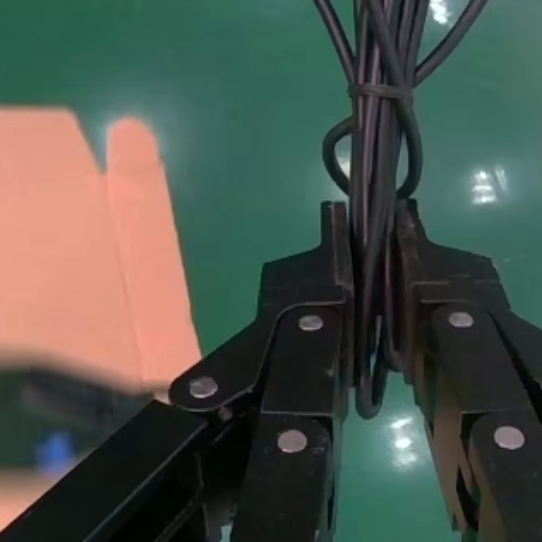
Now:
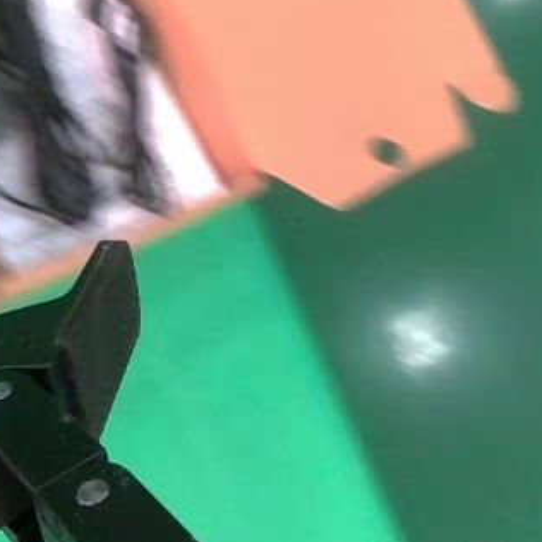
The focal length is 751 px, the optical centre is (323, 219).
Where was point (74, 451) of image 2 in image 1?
on the gripper
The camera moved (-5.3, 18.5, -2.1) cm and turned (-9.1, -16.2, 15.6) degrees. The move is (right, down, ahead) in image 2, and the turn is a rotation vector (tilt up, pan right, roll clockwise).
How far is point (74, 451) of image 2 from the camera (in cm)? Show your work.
Match in image 1: it moves with the camera, so can't triangulate
Depth by eye ≈ 8.8 cm
